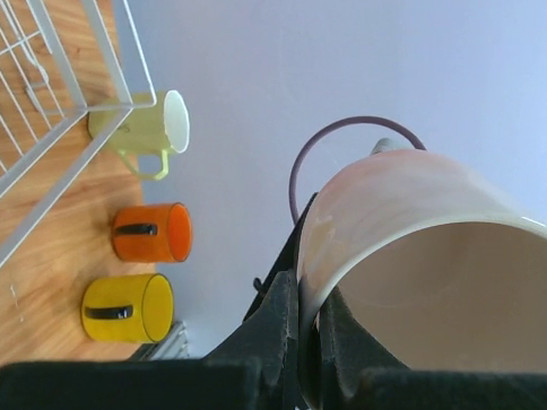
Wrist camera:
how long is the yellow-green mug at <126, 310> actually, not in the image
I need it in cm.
11.7 centimetres

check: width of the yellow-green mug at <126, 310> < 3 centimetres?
no

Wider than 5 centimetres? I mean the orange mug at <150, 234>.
yes

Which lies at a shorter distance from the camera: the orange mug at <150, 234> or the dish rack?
the dish rack

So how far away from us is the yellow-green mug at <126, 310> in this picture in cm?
51.3 centimetres

